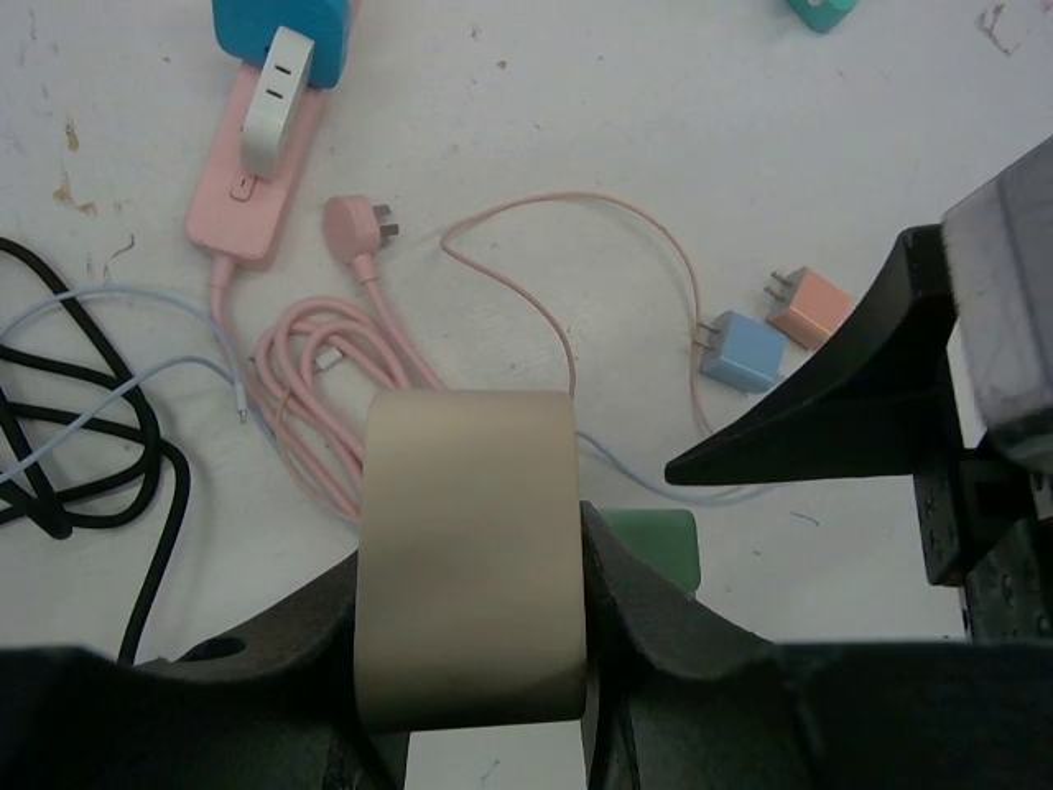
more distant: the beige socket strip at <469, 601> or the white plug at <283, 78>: the white plug
